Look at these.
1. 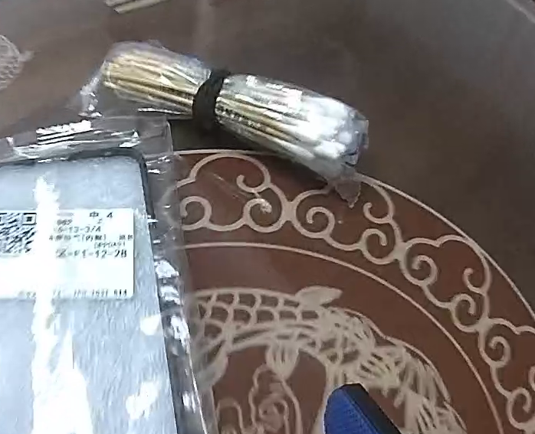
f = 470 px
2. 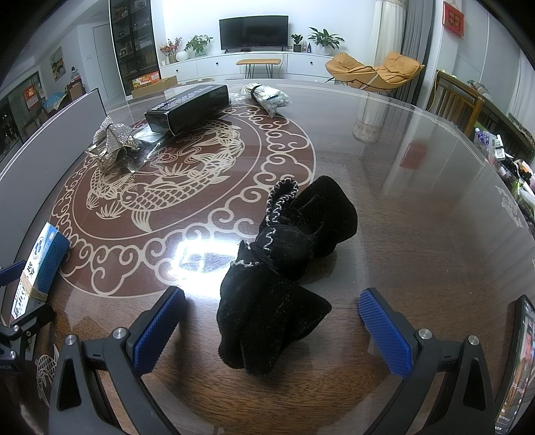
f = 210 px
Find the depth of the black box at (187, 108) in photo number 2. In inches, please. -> 7.0
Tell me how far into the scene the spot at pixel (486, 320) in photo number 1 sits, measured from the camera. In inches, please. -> 8.4
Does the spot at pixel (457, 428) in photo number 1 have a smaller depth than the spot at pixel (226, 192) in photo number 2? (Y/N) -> N.
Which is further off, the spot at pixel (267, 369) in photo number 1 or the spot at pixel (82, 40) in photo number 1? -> spot at pixel (82, 40) in photo number 1
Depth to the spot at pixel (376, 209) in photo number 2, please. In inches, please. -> 5.4
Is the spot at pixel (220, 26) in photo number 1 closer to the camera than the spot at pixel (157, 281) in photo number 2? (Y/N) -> N.
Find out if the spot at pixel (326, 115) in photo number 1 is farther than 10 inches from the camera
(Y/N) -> N.
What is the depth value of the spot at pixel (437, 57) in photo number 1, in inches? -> 13.6
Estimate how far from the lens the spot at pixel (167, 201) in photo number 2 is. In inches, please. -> 5.6
